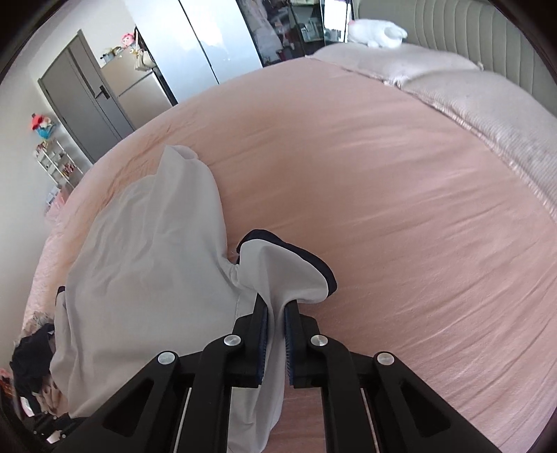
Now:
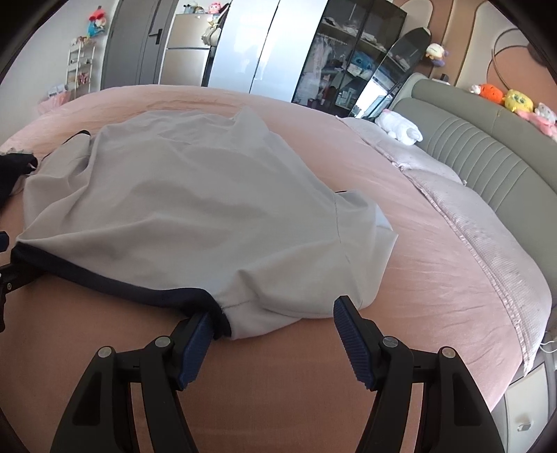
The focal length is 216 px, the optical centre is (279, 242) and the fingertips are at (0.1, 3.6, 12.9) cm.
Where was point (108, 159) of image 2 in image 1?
[81, 315]
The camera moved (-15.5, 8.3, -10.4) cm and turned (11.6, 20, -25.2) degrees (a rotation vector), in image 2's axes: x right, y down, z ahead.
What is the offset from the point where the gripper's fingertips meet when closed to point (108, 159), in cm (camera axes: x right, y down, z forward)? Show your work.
Match in image 1: (81, 315)
Lens distortion: too large to triangulate
Depth by eye ≈ 16.7 cm
Right of the camera ≈ -18.7 cm
Down from the camera ≈ -9.2 cm
From the fingertips = (right, down, depth) - fingertips = (-18.7, -9.2, 16.7) - (0.1, 3.6, 12.9) = (-18.8, -12.8, 3.8) cm
Would the fingertips close on that exact spot? no
